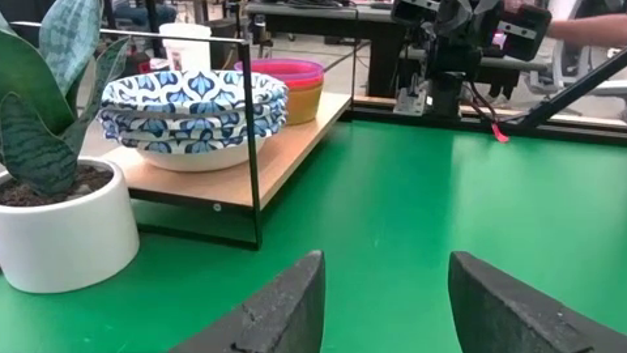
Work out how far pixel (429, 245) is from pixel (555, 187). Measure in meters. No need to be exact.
0.23 metres
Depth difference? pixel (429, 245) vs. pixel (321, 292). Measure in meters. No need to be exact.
0.30 metres
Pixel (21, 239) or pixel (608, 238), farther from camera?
Pixel (608, 238)
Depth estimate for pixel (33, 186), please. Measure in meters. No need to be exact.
0.33 metres
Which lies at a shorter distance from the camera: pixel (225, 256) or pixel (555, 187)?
Pixel (225, 256)
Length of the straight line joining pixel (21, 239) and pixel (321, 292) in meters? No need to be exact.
0.30 metres
